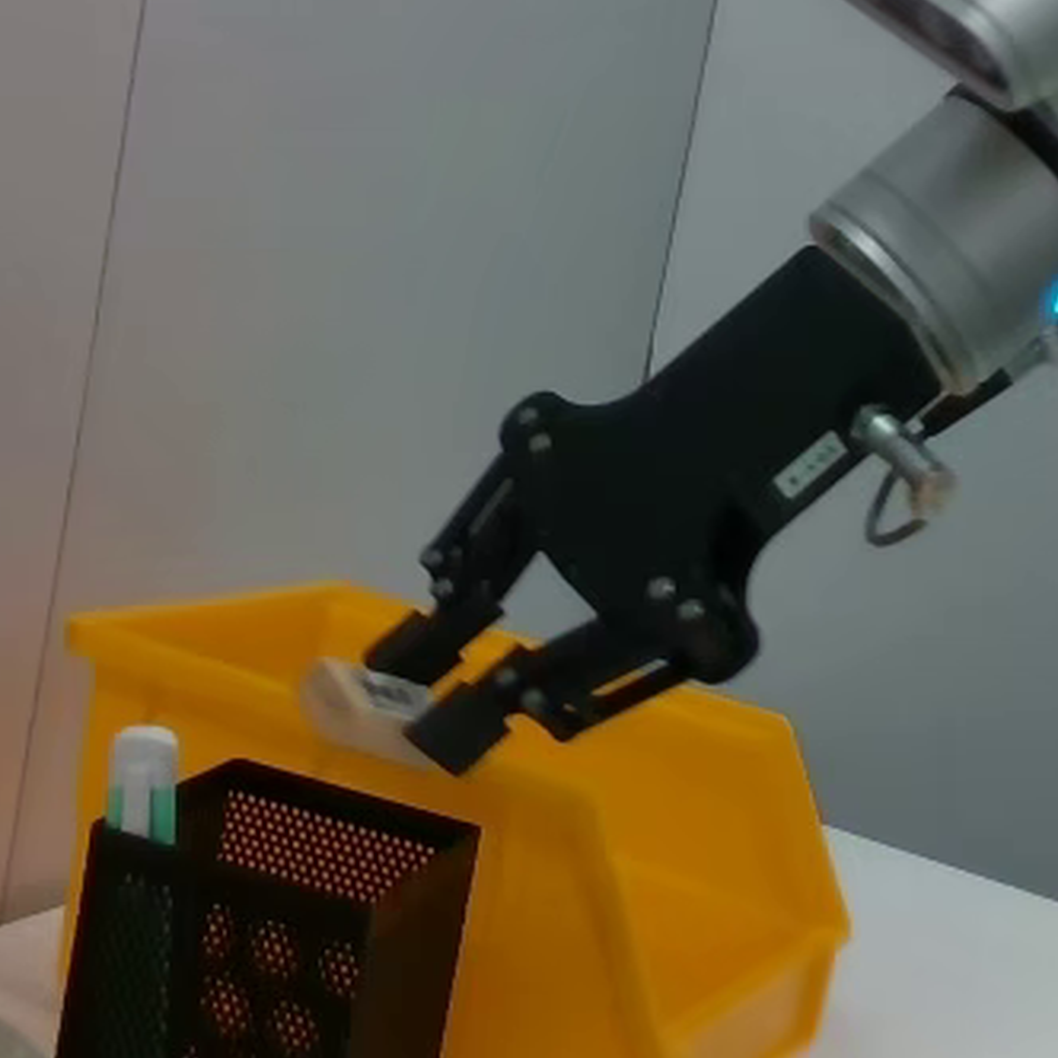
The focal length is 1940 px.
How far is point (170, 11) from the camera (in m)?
0.636
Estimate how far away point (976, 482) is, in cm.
109.9
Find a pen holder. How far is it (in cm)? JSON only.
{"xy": [262, 970], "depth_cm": 43.3}
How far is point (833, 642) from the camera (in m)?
1.094
